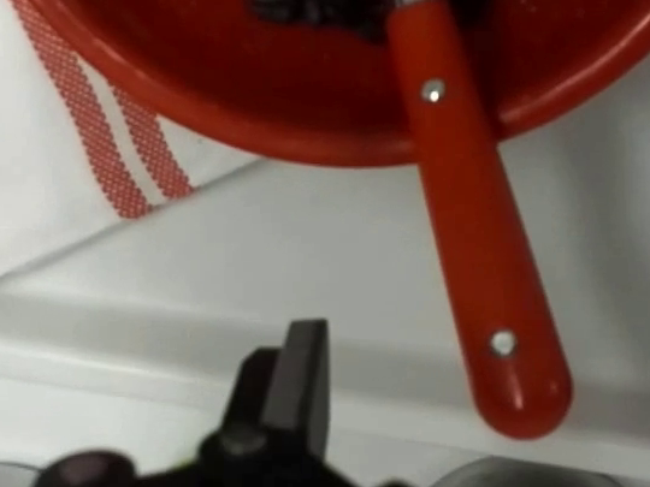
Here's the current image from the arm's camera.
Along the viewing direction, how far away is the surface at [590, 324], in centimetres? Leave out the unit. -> 24.4
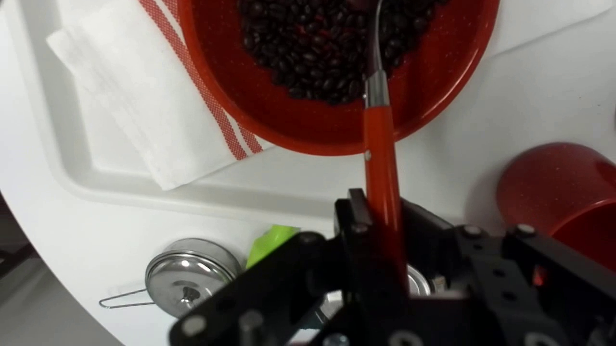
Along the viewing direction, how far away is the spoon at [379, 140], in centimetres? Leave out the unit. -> 15.3
